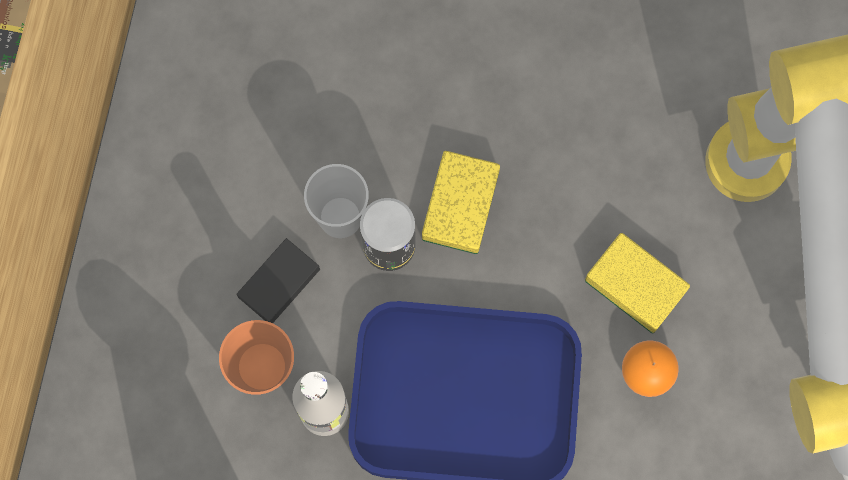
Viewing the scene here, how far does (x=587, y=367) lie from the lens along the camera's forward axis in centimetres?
224.7

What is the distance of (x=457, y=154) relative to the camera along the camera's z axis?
7.457ft

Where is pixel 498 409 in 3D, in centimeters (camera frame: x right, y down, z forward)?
(9.2, 20.9, 223.2)

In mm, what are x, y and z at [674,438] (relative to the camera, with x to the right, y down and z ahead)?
(308, 244, 2228)

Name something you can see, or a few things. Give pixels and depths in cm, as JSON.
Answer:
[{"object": "box", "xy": [278, 281], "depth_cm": 224.1}, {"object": "can", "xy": [388, 234], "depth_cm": 215.8}]

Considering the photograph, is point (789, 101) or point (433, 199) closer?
point (789, 101)

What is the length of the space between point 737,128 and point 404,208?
15.87 inches

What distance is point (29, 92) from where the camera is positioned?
1.98 metres

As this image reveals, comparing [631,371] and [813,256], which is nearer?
[813,256]

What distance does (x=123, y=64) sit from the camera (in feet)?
7.65

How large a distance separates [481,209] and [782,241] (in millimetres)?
382

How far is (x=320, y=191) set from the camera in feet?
7.34

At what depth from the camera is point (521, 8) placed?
7.708 ft

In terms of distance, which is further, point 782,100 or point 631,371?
point 631,371

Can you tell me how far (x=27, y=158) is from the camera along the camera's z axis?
2.02m

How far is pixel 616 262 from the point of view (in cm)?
223.7

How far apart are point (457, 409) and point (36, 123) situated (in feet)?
2.02

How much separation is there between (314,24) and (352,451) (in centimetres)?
55.8
